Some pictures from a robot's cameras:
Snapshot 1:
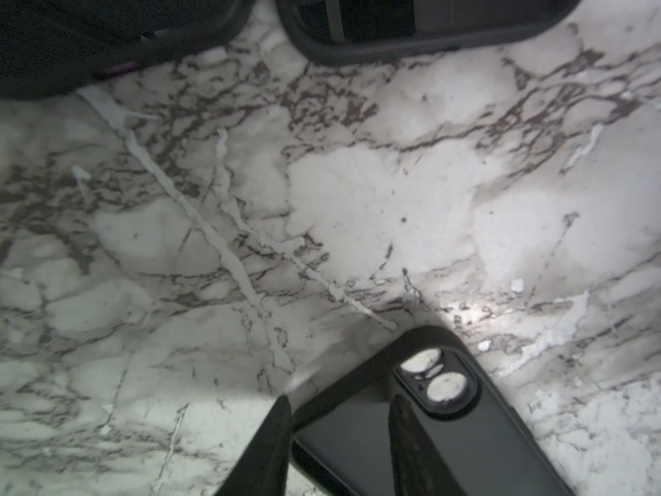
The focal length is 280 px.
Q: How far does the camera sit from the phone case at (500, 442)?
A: 4.3 in
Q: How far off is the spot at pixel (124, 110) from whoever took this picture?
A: 3.0 in
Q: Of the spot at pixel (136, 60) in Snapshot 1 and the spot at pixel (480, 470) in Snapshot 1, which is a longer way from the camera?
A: The spot at pixel (480, 470) in Snapshot 1
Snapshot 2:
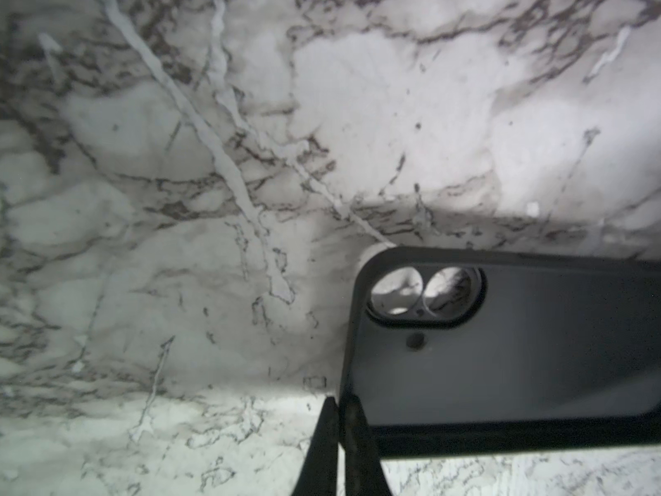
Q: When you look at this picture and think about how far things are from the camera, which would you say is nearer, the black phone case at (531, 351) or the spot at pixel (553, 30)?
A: The spot at pixel (553, 30)
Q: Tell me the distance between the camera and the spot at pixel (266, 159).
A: 3.1 in
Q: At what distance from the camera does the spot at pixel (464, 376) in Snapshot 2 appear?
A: 4.1 in
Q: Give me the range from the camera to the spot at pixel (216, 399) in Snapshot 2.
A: 3.9 in
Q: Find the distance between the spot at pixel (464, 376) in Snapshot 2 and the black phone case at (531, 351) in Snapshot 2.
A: 1.1 in
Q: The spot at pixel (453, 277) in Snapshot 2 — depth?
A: 3.7 in
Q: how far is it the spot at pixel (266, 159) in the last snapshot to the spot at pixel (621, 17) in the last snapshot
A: 4.1 in
